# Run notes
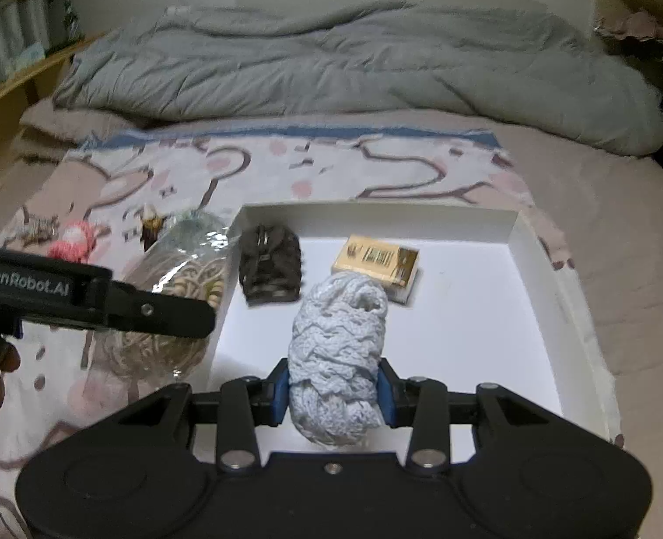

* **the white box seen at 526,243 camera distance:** 12.1 inches
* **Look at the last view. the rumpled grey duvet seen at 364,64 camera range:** 25.7 inches
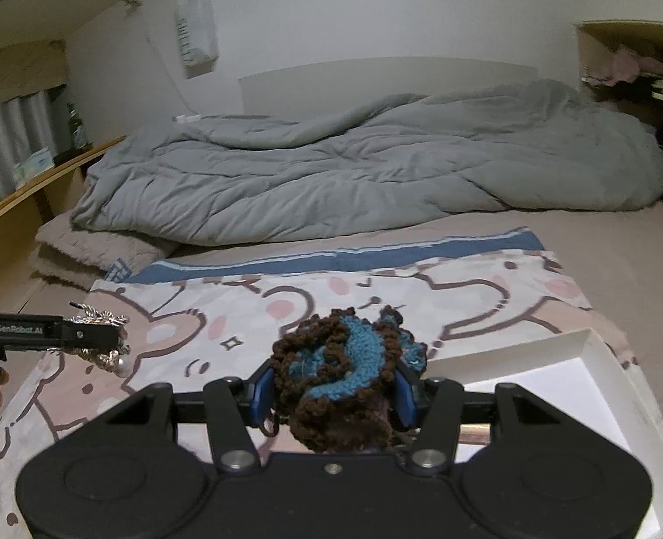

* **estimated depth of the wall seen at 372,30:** 37.3 inches
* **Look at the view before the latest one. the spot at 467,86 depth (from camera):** 24.6 inches
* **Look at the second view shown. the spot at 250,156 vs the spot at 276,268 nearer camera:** The spot at 276,268
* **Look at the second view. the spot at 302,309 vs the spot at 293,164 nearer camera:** The spot at 302,309
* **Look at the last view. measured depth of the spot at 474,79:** 39.4 inches
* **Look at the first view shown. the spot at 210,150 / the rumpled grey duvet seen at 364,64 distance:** 16.2 inches
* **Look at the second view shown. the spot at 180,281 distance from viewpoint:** 23.8 inches
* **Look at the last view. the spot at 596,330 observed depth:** 13.0 inches
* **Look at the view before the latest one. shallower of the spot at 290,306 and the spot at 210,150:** The spot at 290,306
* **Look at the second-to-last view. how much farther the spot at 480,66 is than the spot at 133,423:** 22.2 inches
